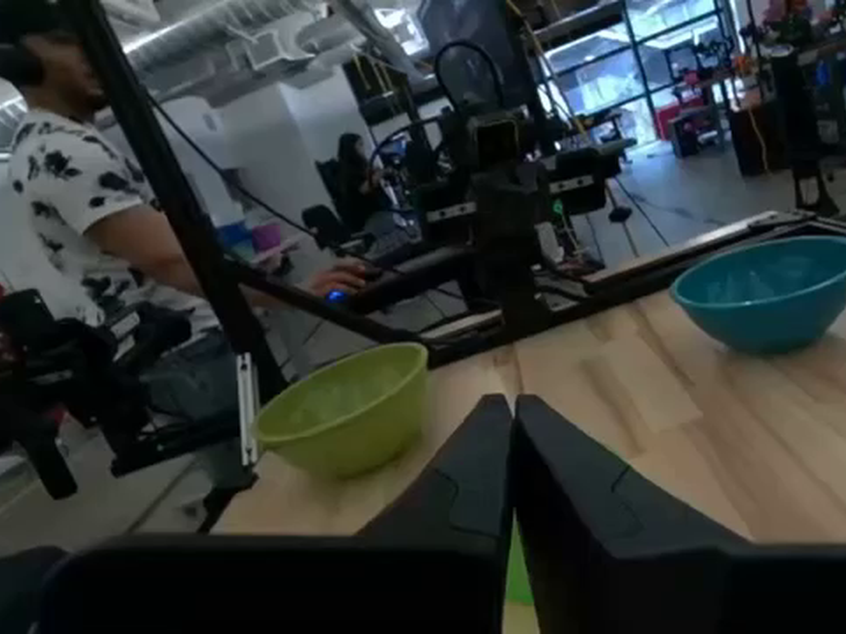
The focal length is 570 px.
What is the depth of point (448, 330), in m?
0.839
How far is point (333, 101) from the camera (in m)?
4.966
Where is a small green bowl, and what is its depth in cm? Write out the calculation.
Pixel: (337, 423)
Edges: (278, 453), (428, 379)
Apparent span = √((428 − 278)² + (453 − 379)²) = 167 px
Physical span ≈ 15.5 cm
Distance from the camera = focal length × physical span / apparent span = 570 × 15.5 / 167 = 52.9 cm
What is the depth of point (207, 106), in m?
4.866
